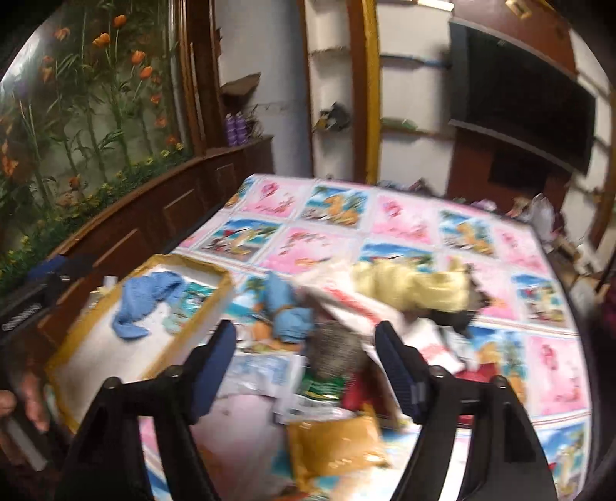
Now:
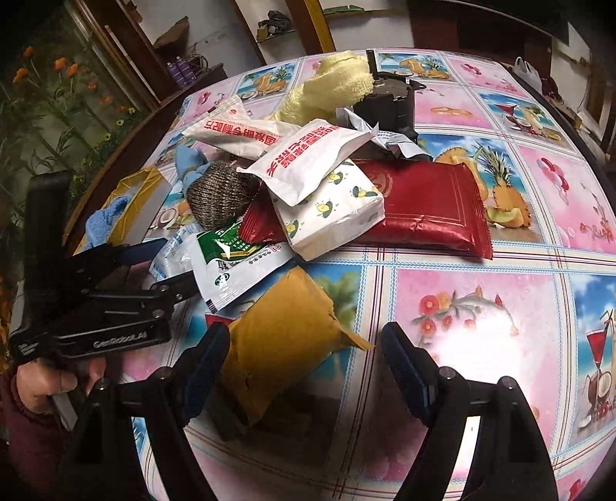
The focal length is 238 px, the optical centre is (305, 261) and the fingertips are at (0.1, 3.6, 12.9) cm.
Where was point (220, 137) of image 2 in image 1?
[334, 301]
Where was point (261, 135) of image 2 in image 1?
[372, 316]
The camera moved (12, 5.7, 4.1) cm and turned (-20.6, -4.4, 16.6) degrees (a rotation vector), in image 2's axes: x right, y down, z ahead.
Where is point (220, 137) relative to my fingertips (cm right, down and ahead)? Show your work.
In image 1: (334, 301)
Lens distortion: too large to triangulate
Estimated depth ~ 18.2 cm
Right of the camera ~ -7.5 cm
Down from the camera ~ -11.1 cm
Offset = (right, down, depth) - fingertips = (-7.5, -11.1, 18.2) - (0.1, 3.6, 12.9) = (-7.6, -14.7, 5.3) cm
Would closing now pinch that exact spot? no
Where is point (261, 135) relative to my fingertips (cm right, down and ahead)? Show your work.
In image 1: (372, 316)
Lens distortion: too large to triangulate
Estimated depth ~ 17.9 cm
Right of the camera ~ -3.7 cm
Down from the camera ~ -10.7 cm
Offset = (right, down, depth) - fingertips = (-3.7, -10.7, 17.9) - (0.1, 3.6, 12.9) = (-3.8, -14.3, 5.0) cm
Would closing now pinch that exact spot? no
